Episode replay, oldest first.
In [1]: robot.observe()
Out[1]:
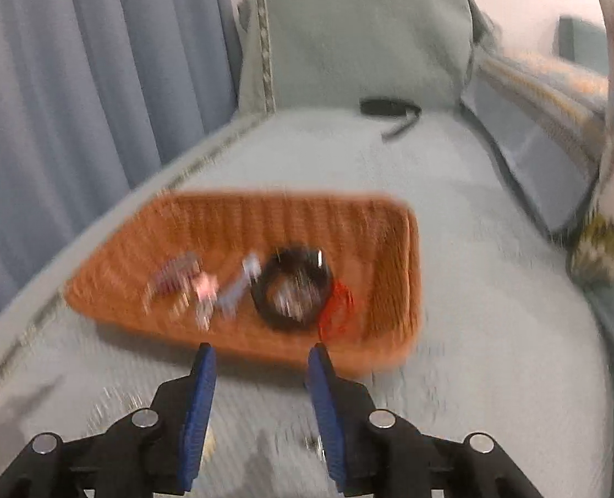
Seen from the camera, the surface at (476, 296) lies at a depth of 299 mm.
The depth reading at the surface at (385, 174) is 532 mm.
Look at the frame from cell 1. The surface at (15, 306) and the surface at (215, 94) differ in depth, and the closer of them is the surface at (15, 306).
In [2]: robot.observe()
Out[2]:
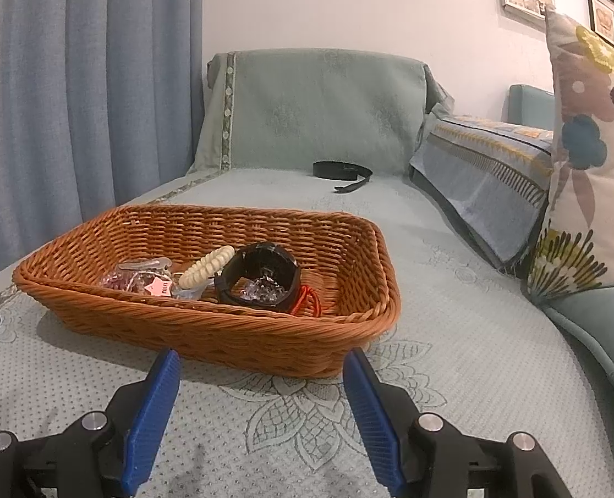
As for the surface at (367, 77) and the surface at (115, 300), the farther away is the surface at (367, 77).
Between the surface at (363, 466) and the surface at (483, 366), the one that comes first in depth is the surface at (363, 466).
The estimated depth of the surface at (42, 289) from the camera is 179 mm.
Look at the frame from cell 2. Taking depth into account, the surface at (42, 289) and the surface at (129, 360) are 83 mm apart.
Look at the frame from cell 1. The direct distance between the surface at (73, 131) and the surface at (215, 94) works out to 571 mm.
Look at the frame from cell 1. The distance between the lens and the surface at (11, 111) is 373 mm.
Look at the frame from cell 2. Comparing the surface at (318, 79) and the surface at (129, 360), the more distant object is the surface at (318, 79).
